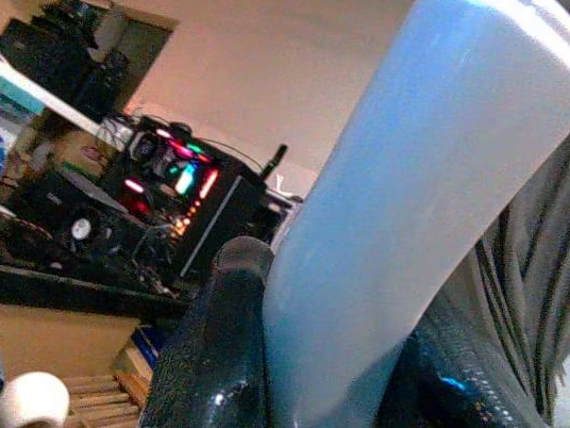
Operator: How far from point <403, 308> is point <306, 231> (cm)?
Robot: About 1.7 cm, straight-line.
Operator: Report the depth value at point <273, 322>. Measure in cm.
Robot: 6.4 cm or so.
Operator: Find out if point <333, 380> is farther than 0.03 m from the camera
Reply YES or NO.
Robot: YES.
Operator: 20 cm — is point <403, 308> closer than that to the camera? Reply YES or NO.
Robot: YES.
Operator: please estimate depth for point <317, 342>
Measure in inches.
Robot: 2.6 in, roughly.
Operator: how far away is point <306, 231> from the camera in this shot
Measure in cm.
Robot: Depth: 6.1 cm.
